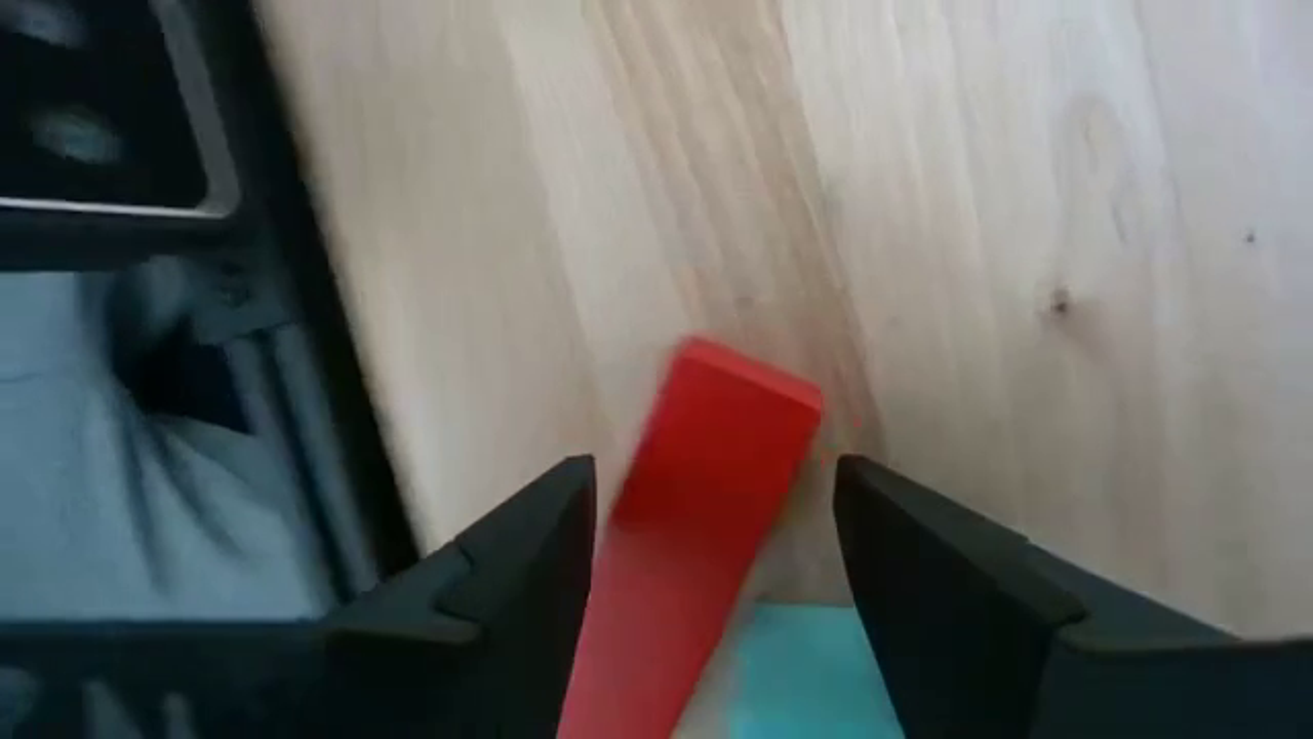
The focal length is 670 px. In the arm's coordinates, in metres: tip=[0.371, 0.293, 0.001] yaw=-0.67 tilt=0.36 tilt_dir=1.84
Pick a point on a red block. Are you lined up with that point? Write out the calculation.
Red block: at (698, 528)
Going straight down, the gripper lands at: (717, 477)
Gap right in the image ≈ -0.002 m
Gap up in the image ≈ -0.007 m
Image right, in the arm's axes = (cos(yaw), sin(yaw)) = (cos(-0.67), sin(-0.67)) = (0.784, -0.621)
Image up, in the arm's axes = (-sin(yaw), cos(yaw)) = (0.621, 0.784)
Move = gap right × image right + gap up × image up = -0.002 × (0.784, -0.621) + (-0.007) × (0.621, 0.784) = (-0.006, -0.004) m
New position = tip + move = (0.371, 0.293) + (-0.006, -0.004) = (0.365, 0.289) m
Distance to move = √((-0.006)² + (-0.004)²) = 0.007 m
Lined up (within 0.02 m)? 0.007 < 0.02, so yes
